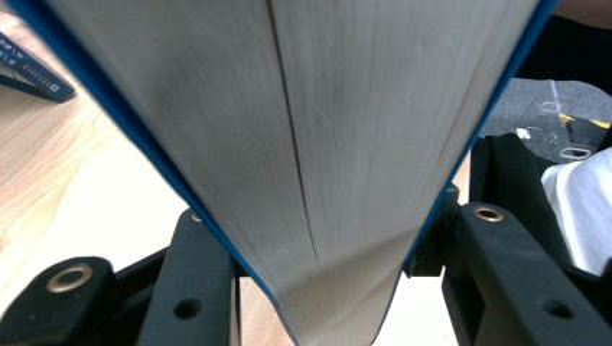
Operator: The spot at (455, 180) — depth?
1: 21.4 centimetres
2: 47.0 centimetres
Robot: 1
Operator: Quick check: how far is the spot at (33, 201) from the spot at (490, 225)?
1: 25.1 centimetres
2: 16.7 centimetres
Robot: 1
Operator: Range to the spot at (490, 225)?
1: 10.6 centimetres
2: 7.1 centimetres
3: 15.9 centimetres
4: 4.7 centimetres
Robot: 2
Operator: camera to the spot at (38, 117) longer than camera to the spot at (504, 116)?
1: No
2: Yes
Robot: 1
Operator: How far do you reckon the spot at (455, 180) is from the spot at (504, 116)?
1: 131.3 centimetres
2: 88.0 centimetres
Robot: 1
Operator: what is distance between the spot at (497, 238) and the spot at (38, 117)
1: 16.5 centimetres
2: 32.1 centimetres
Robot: 2
